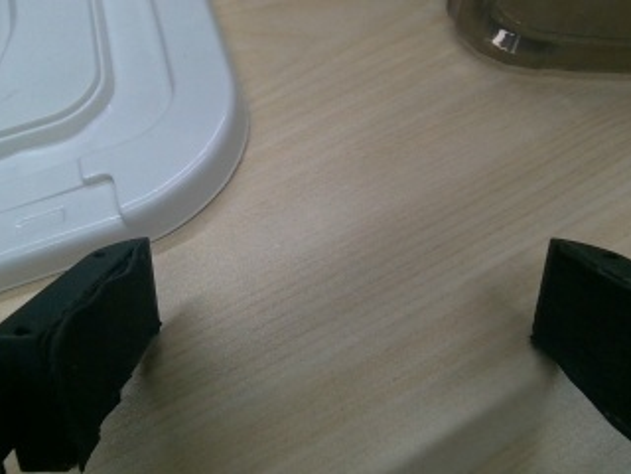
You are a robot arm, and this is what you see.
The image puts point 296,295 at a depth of 106 millimetres.
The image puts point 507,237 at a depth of 113 millimetres.
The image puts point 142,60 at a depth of 132 millimetres.
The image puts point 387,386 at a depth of 97 millimetres.
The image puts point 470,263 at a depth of 110 millimetres.
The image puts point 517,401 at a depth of 95 millimetres.
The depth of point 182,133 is 112 millimetres.
